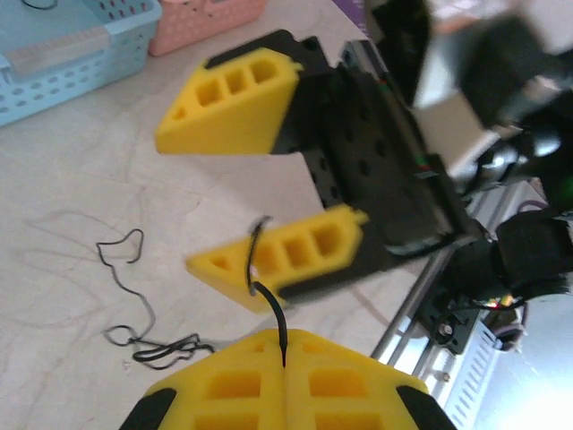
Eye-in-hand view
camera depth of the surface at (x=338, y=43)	56 centimeters
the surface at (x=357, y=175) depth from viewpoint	15 centimeters
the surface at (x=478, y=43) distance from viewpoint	8 centimeters
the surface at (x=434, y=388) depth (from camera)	38 centimeters
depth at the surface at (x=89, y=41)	28 centimeters
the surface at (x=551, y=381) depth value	46 centimeters
